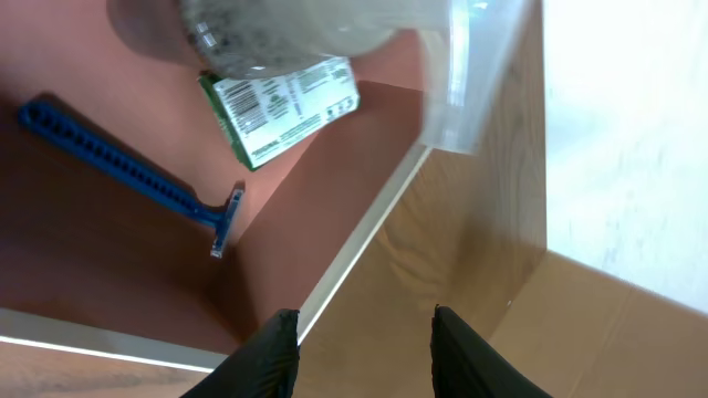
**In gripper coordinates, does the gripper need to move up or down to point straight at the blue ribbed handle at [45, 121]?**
Up

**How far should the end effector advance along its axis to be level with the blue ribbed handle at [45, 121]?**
About 8.4 cm

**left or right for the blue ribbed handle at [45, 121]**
Left

